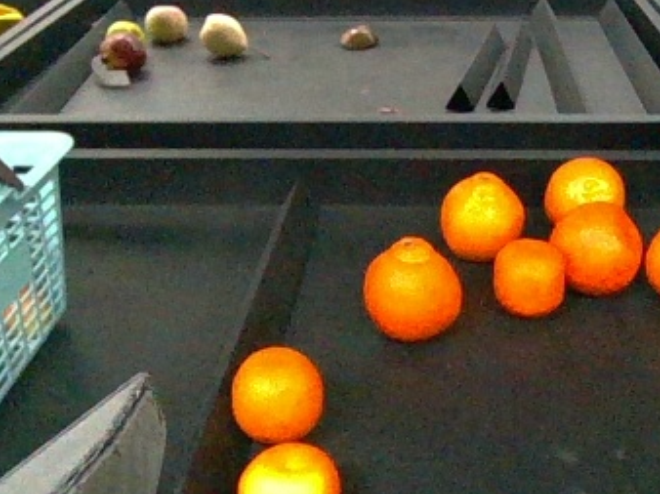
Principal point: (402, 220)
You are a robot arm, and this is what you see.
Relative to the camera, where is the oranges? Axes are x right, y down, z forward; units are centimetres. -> (0.9, 6.9, 74.4)
